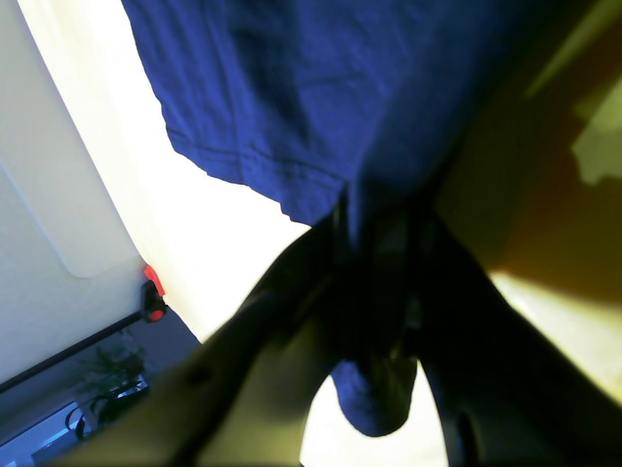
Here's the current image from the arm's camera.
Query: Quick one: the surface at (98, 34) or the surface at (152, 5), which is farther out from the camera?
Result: surface at (98, 34)
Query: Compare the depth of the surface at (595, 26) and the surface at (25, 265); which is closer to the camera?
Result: surface at (595, 26)
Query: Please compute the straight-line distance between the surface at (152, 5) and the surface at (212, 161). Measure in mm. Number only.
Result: 96
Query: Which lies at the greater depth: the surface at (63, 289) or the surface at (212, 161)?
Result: surface at (63, 289)
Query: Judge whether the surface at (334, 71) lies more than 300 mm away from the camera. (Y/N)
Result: N
